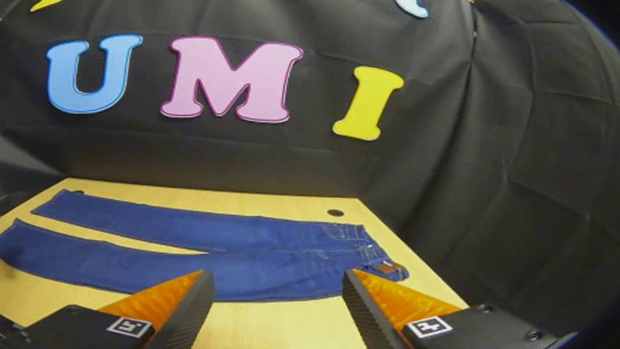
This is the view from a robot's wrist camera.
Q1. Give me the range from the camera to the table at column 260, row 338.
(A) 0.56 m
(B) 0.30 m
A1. B

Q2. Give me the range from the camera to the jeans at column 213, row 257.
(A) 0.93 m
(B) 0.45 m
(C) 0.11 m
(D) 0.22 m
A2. B

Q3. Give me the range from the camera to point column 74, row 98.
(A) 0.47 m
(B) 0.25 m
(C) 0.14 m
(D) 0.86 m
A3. A

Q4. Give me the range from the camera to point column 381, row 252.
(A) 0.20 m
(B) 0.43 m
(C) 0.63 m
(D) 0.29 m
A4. C

